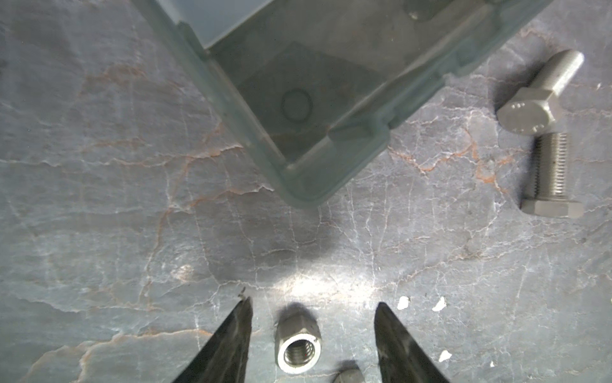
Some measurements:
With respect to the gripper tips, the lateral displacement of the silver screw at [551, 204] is 15 centimeters right.
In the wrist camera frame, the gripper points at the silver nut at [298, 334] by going down.
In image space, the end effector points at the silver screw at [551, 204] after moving up.
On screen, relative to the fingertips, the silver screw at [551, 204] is higher.
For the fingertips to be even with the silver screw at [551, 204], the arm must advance 5 centimeters.
